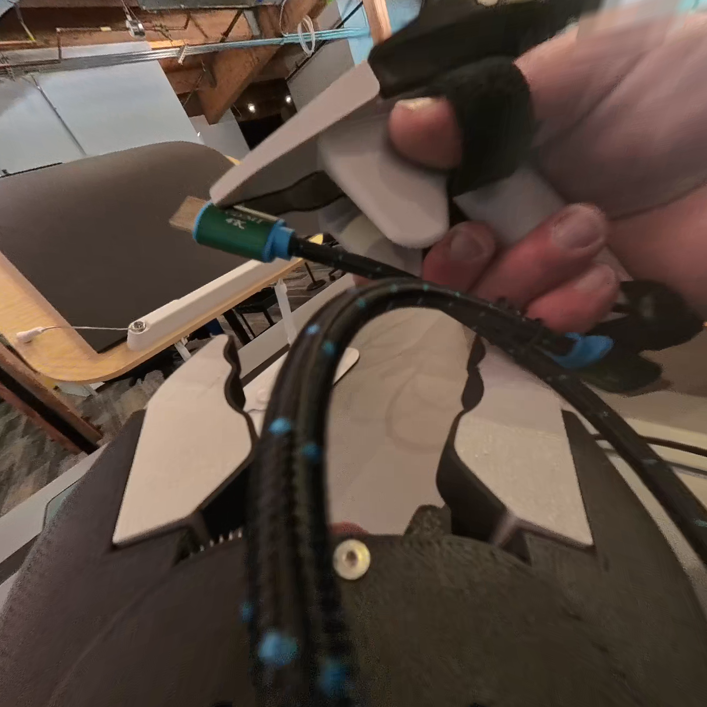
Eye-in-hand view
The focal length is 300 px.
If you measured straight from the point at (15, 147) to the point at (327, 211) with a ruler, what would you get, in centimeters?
It comes to 489.2 centimeters.

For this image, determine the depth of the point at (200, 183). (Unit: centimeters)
Somewhere near 40.1 centimeters.

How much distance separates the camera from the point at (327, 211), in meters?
It's roughly 0.127 meters from the lens.

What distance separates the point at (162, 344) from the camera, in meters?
Looks like 0.285 meters.

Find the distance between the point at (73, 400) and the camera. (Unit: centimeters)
I'd estimate 331.0 centimeters.

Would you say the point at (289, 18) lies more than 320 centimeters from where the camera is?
yes

